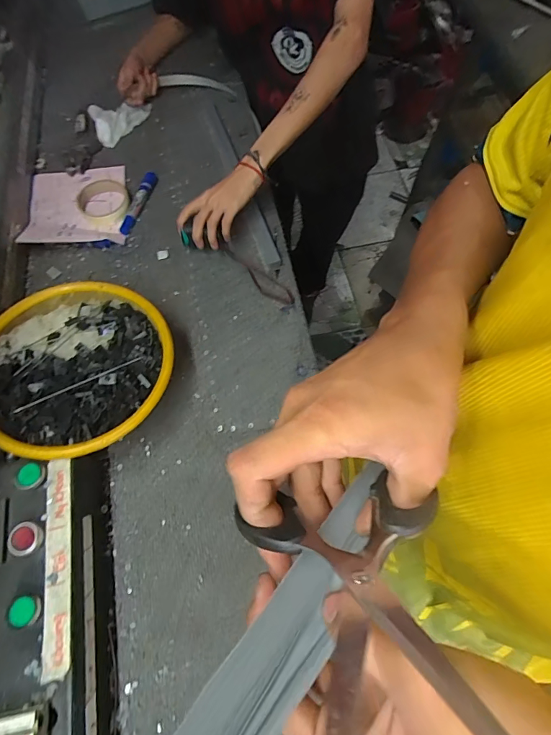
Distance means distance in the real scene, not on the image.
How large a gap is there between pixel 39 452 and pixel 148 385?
134 millimetres

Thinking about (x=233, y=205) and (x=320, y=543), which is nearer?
(x=320, y=543)

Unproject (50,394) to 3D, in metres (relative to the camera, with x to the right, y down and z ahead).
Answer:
(-0.255, 0.030, 0.443)

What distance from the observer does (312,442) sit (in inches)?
7.38

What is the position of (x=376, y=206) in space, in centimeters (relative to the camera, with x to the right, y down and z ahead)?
(50.1, -81.7, 202.2)

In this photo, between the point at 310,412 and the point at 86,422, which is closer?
the point at 310,412

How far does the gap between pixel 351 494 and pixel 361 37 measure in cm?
63.9

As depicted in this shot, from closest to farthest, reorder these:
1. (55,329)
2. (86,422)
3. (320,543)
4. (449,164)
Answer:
(320,543) < (86,422) < (55,329) < (449,164)

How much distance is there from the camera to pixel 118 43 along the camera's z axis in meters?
0.85

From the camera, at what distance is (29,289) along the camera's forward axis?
23.03 inches

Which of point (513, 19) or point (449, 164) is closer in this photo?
point (513, 19)

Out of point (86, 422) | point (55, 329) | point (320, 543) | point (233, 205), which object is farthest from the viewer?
point (233, 205)

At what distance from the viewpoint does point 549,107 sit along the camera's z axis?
271mm

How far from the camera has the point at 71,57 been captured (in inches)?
32.41

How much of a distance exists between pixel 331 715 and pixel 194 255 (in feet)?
1.87

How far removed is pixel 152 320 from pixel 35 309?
0.15 metres

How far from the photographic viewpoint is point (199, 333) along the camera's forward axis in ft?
1.89

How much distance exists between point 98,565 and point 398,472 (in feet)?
1.31

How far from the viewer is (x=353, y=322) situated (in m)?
1.65

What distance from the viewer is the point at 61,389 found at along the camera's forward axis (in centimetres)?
44.8

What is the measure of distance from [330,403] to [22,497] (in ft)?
1.21

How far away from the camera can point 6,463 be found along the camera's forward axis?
419mm

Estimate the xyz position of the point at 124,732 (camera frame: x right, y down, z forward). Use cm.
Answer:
(-15.0, 35.8, 41.0)
